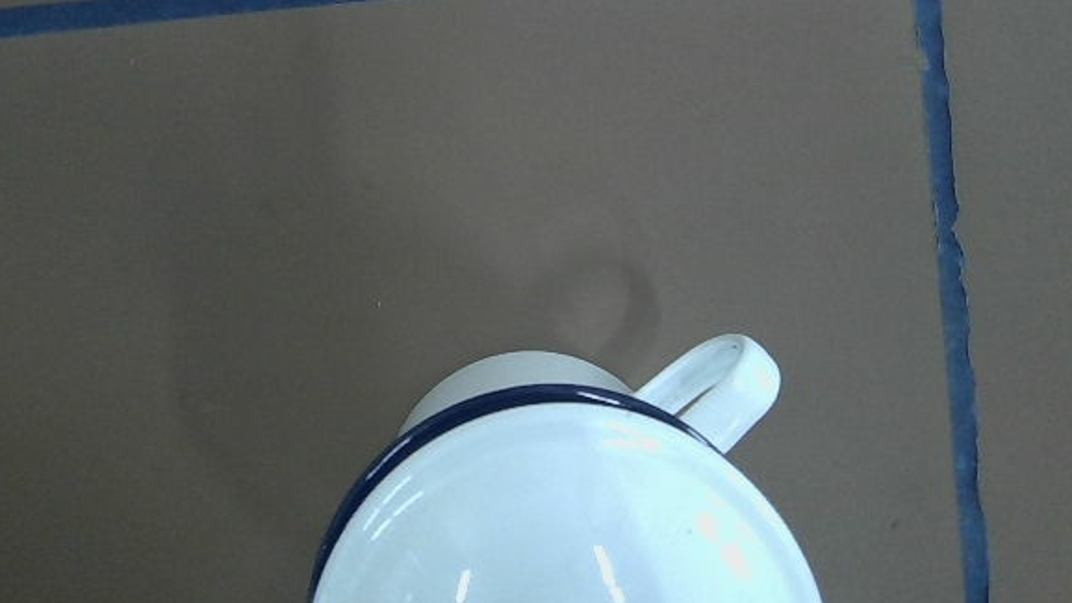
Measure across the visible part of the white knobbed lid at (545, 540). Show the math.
Physical size: about 9.5 cm
Edges: (336, 540), (792, 540)
Apparent size = 792 - 336 = 456 px
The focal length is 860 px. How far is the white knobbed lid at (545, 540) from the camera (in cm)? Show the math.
Distance = focal length * physical size / apparent size = 860 * 9.5 / 456 = 17.9 cm
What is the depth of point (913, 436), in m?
0.30
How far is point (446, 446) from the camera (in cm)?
17.5
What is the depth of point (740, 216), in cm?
29.2
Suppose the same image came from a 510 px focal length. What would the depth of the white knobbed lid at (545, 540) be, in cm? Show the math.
Distance = focal length * physical size / apparent size = 510 * 9.5 / 456 = 10.6 cm
